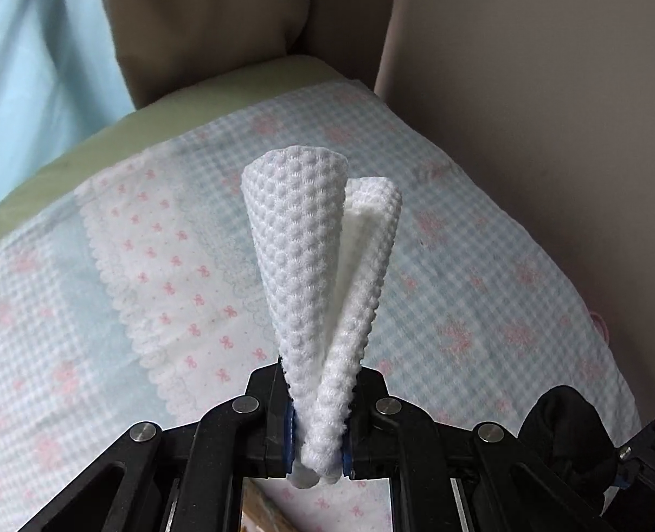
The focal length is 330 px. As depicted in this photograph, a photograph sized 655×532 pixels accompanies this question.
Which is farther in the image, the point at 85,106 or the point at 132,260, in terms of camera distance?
the point at 85,106

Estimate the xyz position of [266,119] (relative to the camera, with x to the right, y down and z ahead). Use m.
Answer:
(-0.098, -0.236, 0.498)

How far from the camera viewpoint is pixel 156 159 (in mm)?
442

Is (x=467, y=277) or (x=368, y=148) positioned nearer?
(x=467, y=277)

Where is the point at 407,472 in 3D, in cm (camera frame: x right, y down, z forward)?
(1.7, 4.3, 5.8)

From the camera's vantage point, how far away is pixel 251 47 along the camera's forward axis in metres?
0.537

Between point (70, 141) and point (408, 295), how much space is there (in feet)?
2.748

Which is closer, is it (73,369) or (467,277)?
(73,369)

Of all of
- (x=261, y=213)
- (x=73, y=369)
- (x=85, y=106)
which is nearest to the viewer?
(x=261, y=213)

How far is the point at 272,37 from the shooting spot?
536mm

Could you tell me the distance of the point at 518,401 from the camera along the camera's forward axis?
365 mm

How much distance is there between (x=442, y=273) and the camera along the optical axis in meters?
0.429

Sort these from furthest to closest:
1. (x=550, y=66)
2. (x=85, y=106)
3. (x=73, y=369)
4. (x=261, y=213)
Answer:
1. (x=85, y=106)
2. (x=550, y=66)
3. (x=73, y=369)
4. (x=261, y=213)

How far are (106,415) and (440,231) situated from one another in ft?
1.643

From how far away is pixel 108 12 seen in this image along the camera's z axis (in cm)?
33.4

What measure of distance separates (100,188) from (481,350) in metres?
0.586

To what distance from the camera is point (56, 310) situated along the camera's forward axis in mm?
339

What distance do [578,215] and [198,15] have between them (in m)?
0.776

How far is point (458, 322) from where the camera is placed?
403 millimetres

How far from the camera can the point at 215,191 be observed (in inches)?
17.29

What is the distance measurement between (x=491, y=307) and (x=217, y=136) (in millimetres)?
476

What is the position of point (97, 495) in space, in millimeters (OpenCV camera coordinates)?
(-49, 51, 47)

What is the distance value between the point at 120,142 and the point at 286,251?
542mm
